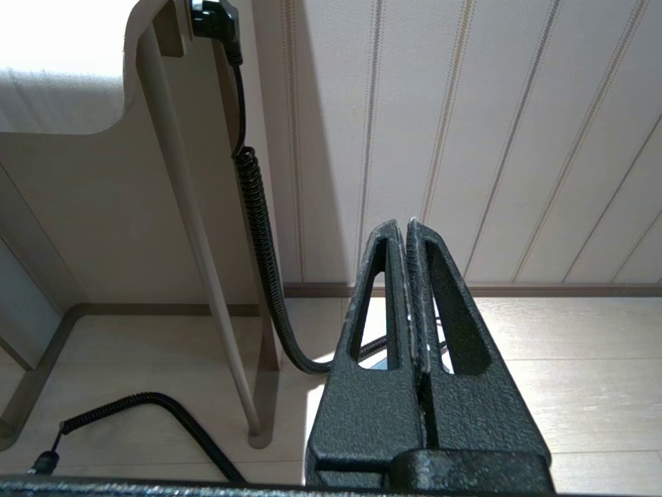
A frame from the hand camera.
Operator: How far is pixel <278, 47> from where the picture was taken?
a. 63.2 cm b. 28.9 cm
Robot: a.
Operator: Can you measure pixel <433, 169> to pixel <407, 87>?
a. 32.4 cm b. 17.3 cm
Robot: b.
Operator: Pixel <433, 169> and pixel <129, 304>: which one is nearer to the camera?
a. pixel <433, 169> b. pixel <129, 304>
Robot: a.
Operator: Camera distance of pixel <168, 264>?
a. 46.1 cm b. 194.7 cm c. 94.8 cm d. 22.5 cm
Robot: c.
